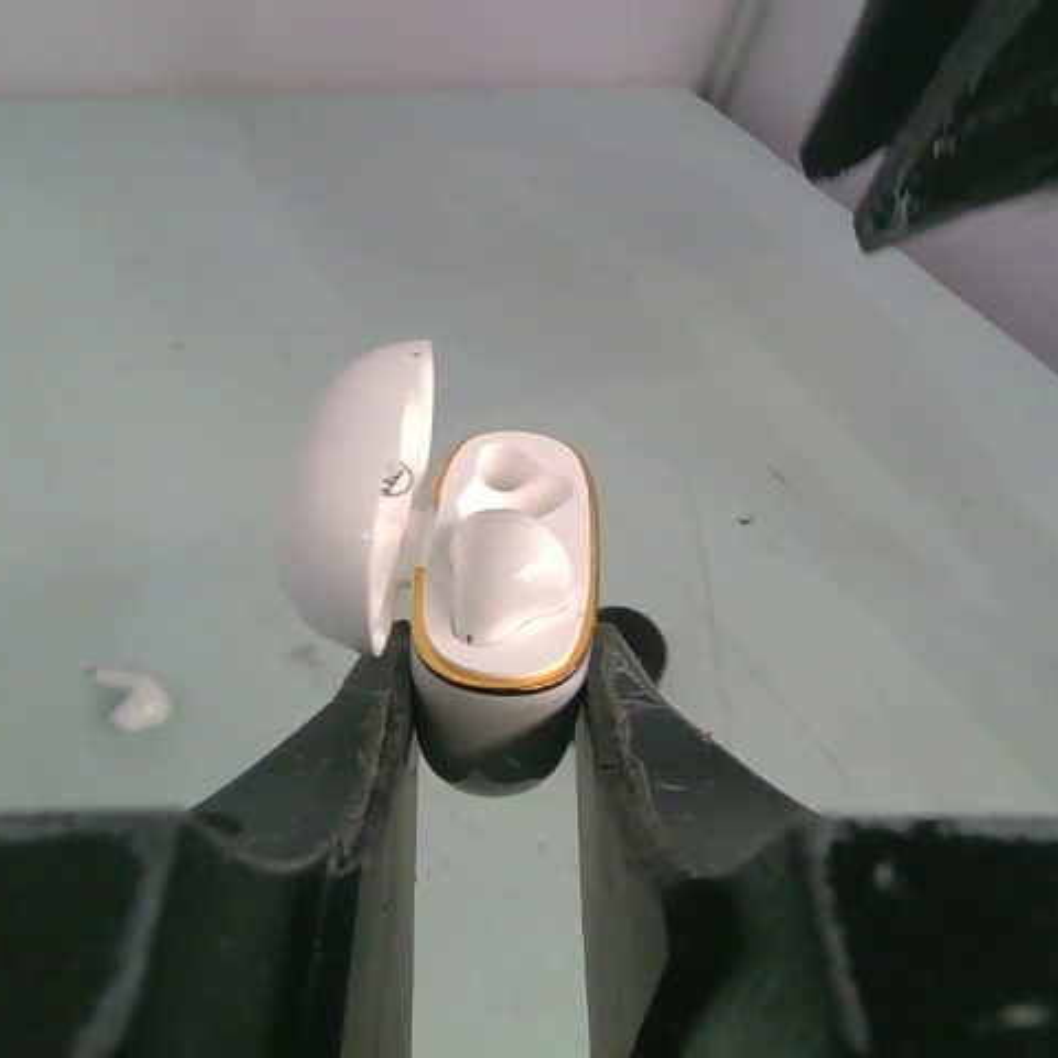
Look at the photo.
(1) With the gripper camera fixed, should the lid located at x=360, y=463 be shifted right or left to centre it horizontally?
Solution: Right.
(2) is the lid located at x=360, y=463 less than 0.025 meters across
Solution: Yep.
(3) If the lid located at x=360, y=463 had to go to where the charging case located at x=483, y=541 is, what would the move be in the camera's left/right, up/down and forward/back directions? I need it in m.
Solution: 0.014 meters to the right, 0.009 meters down, 0.002 meters forward.
